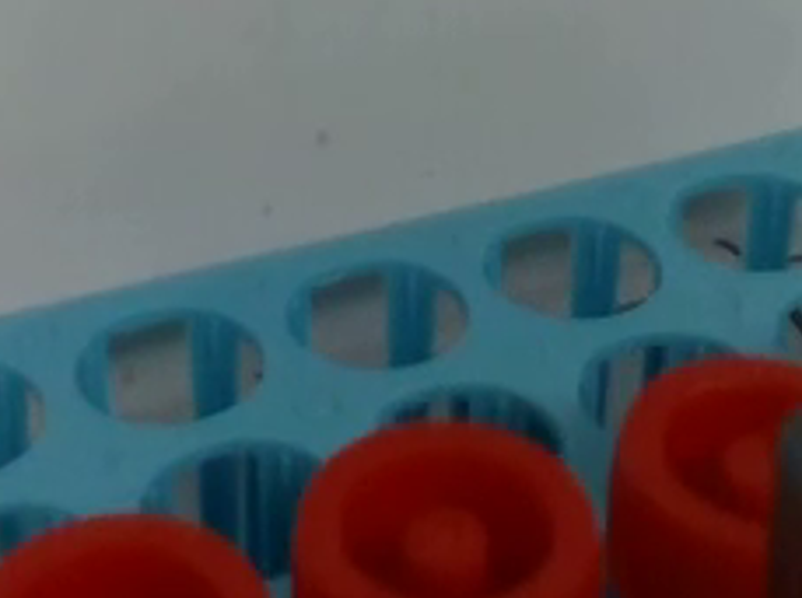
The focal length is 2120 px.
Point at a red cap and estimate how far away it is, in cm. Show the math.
Location: (450, 554)
Endpoints: (295, 591), (600, 591)
Apparent size = 600 - 295 = 305 px
Real size ≈ 2.9 cm
Depth = focal length × real size / apparent size = 2120 × 2.9 / 305 = 20.2 cm
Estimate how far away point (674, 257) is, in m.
0.330
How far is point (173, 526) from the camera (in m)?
0.209
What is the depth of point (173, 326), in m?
0.328
